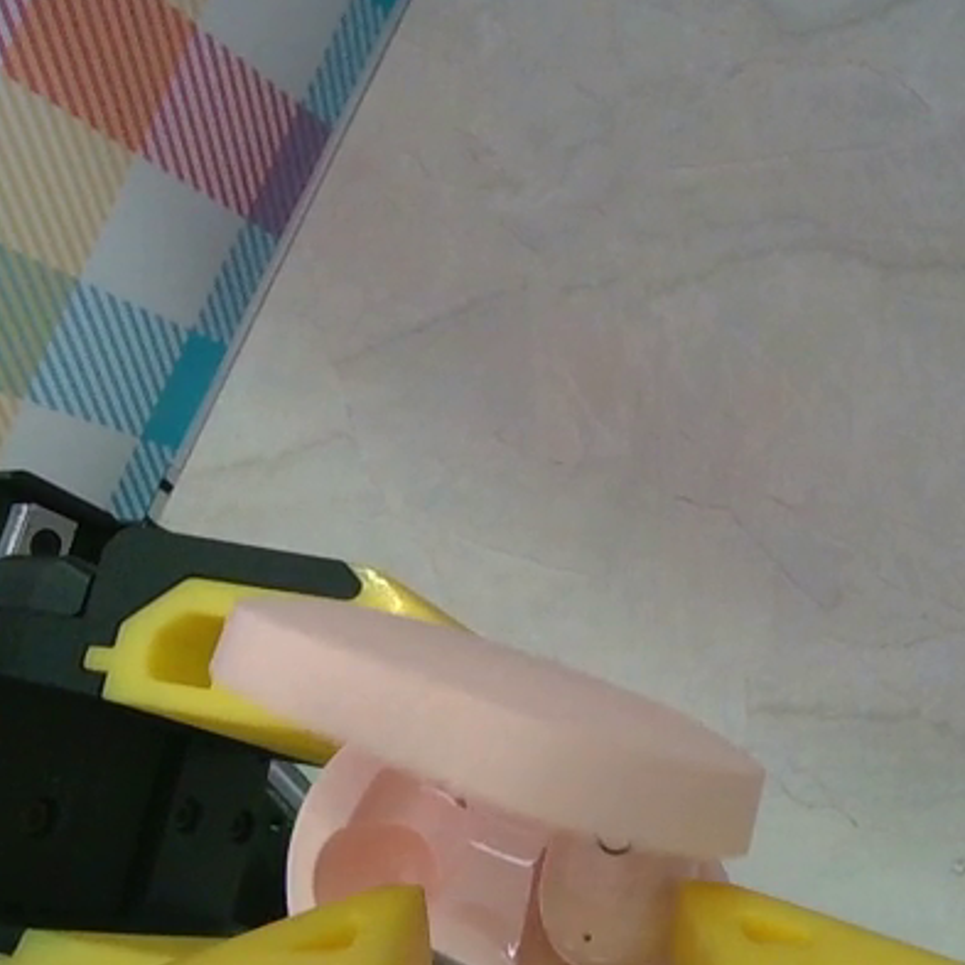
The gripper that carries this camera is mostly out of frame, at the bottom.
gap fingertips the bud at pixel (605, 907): 7 mm.
